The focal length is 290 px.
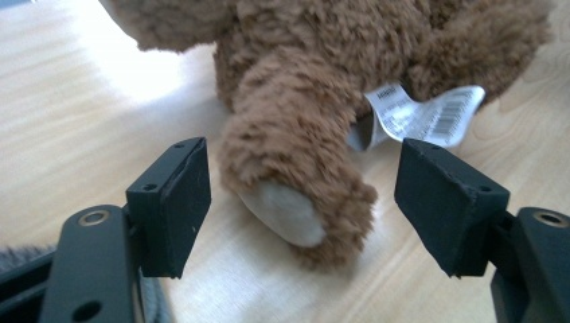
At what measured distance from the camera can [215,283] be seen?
0.500 ft

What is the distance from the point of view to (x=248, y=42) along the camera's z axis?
7.56 inches

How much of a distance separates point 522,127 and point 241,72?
215 millimetres

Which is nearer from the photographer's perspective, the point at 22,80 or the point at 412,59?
the point at 412,59

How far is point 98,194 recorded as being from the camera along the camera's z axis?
0.188 metres

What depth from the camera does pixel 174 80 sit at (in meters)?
0.265

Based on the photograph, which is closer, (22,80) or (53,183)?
(53,183)

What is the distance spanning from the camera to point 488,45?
171 millimetres

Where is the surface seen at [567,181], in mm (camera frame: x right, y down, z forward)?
(185, 13, 189)

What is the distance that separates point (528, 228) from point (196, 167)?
0.290ft

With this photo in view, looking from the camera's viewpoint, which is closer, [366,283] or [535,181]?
[366,283]

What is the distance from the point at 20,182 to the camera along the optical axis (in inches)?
7.67

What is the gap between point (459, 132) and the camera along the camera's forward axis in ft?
0.545

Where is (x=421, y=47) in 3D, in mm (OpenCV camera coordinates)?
(91, -76, 194)

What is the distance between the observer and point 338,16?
171 mm

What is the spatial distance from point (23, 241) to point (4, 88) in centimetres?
17.7

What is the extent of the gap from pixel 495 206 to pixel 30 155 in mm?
275

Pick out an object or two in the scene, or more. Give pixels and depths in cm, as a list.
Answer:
- white barcode tag (424,115): 19.1 cm
